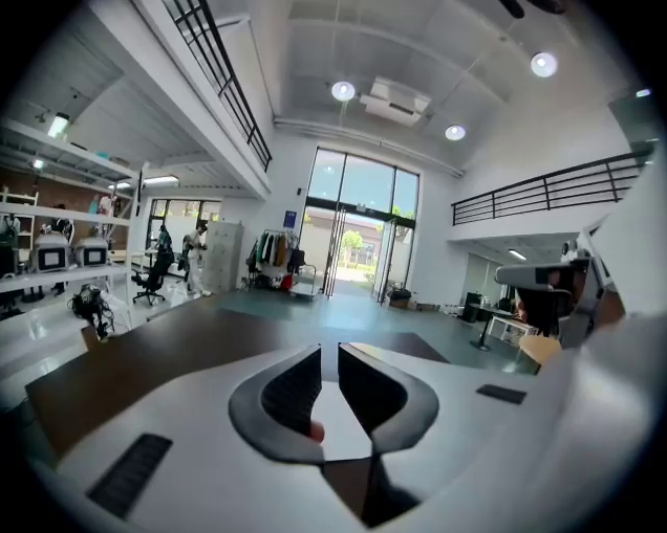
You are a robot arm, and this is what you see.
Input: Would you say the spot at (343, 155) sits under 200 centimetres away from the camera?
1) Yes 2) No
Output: 2
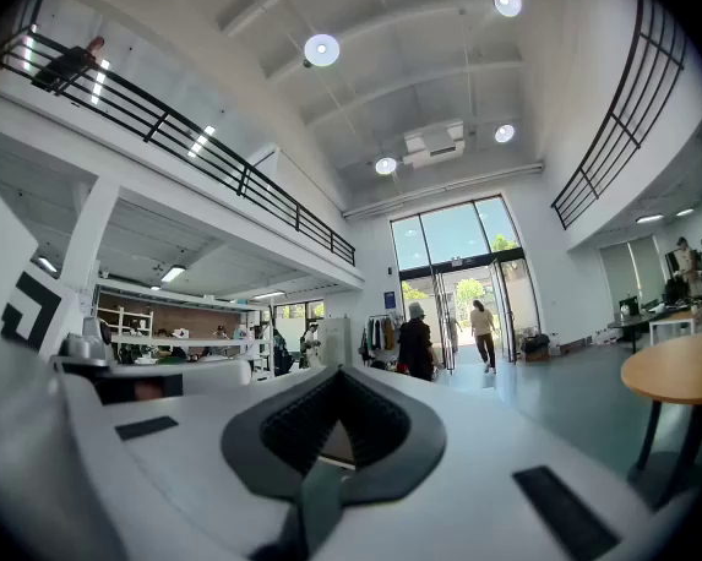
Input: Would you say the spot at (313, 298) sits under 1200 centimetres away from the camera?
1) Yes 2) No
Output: 1
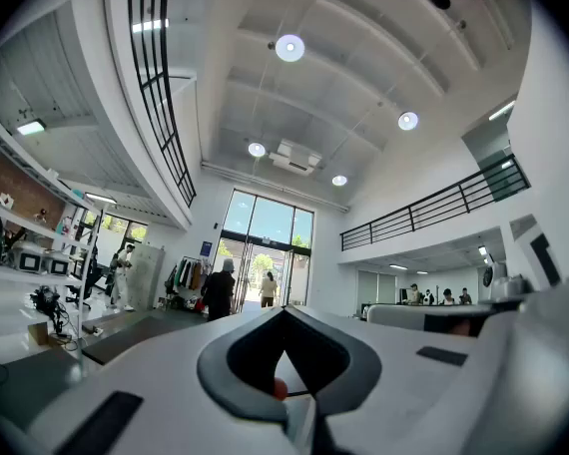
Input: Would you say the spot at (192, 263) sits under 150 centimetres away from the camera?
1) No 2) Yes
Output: 1
